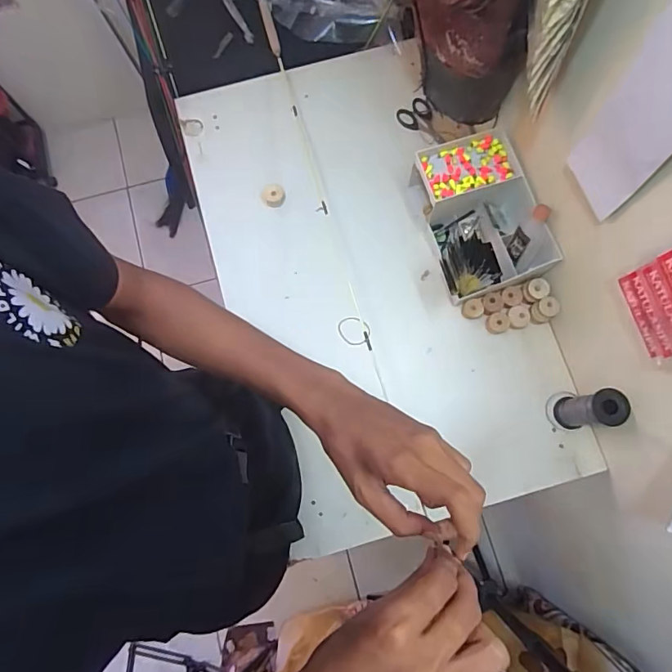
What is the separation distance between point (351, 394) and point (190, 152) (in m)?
0.645

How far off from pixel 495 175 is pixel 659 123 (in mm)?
293

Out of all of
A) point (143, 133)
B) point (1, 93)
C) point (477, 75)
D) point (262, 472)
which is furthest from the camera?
point (143, 133)

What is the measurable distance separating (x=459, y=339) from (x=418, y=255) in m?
0.153

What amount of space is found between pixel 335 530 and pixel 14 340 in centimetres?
53.6

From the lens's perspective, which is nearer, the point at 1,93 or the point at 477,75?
the point at 477,75

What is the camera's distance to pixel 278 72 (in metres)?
0.847

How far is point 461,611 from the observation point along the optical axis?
0.951ft

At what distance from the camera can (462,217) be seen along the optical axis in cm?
75.8

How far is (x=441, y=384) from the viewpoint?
0.751 meters

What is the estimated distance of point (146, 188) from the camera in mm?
1551

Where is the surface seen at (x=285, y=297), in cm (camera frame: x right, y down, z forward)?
(-8.2, -6.4, 77.1)

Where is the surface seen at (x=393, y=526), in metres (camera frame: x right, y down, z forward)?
(0.041, 0.135, 0.336)

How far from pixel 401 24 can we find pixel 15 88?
4.450 ft

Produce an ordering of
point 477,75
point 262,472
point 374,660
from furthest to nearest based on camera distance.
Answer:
point 477,75 > point 262,472 > point 374,660

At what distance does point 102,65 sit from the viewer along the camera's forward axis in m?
1.447

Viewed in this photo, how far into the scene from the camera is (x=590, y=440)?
28.03 inches

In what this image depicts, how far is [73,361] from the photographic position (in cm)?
29.8

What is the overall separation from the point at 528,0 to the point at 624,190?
24.4 cm

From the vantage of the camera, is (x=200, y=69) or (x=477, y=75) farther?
(x=200, y=69)

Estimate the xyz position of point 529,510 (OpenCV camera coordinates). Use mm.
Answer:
(454, 410, 1108)

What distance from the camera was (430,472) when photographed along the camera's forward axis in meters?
0.308

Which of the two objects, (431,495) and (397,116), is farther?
(397,116)
